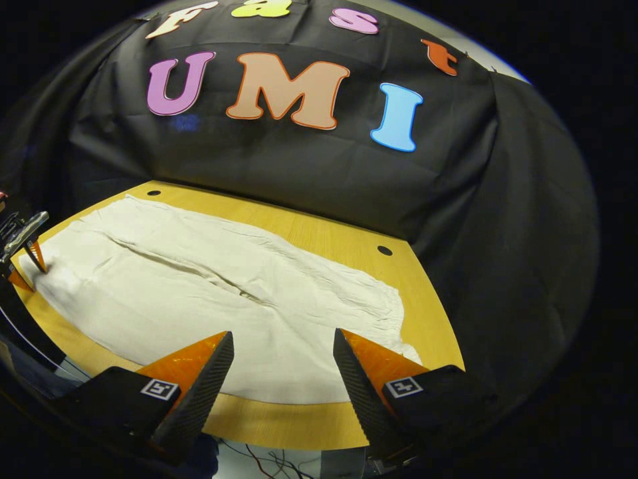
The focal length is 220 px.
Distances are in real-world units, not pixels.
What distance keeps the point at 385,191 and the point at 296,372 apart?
65.1 centimetres

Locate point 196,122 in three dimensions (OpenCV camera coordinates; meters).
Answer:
(-0.367, -0.431, 0.494)

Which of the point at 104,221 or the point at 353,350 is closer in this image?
the point at 353,350

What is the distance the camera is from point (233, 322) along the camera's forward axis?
0.869 ft

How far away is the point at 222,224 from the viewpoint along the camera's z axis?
0.485m

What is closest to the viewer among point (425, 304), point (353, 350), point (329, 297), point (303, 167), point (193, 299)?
point (353, 350)

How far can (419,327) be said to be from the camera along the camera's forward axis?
38.4cm

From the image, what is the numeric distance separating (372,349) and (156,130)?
848 millimetres

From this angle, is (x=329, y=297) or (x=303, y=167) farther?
(x=303, y=167)

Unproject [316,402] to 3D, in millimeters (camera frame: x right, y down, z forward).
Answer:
(9, 227, 189)

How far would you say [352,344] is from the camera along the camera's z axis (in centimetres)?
12.0

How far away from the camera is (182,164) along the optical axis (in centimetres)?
57.8

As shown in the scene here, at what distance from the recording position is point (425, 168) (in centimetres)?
63.5

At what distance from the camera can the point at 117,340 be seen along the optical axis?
154 millimetres

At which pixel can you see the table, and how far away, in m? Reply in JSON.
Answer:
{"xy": [323, 233], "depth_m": 0.649}

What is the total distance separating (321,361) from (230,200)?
0.614m

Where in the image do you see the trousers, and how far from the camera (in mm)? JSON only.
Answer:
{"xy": [216, 313], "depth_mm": 269}

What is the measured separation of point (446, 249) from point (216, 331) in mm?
906

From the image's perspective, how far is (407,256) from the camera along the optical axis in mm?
690
